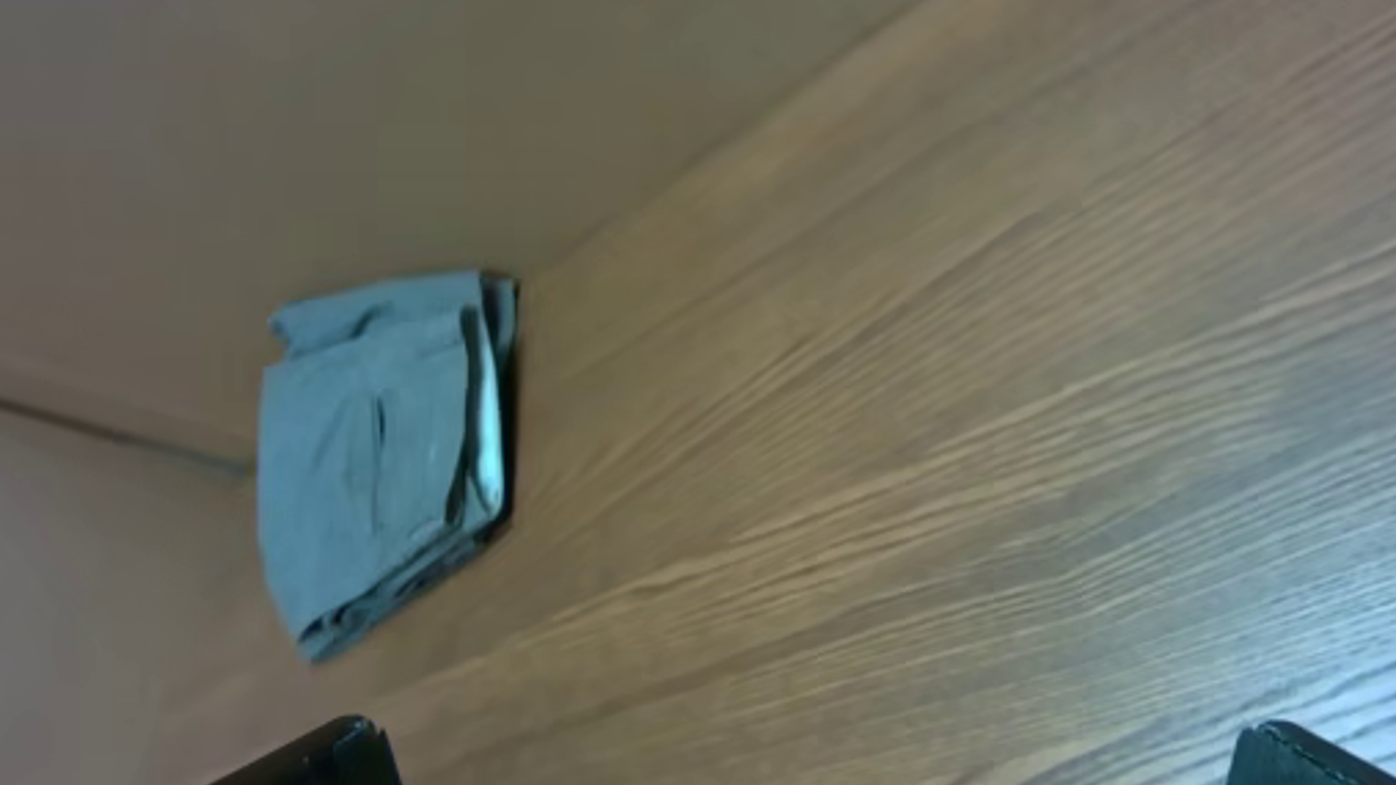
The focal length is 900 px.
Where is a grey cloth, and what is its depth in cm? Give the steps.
Pixel: (381, 472)
Edges: (374, 624), (392, 283)
Apparent size = √((392 - 374)² + (624 - 283)²) = 341 px
True size ≈ 30.2 cm
Distance from the camera = focal length × true size / apparent size = 900 × 30.2 / 341 = 79.7 cm
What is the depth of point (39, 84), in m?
0.63
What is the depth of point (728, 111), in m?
0.72
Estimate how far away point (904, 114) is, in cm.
61.4
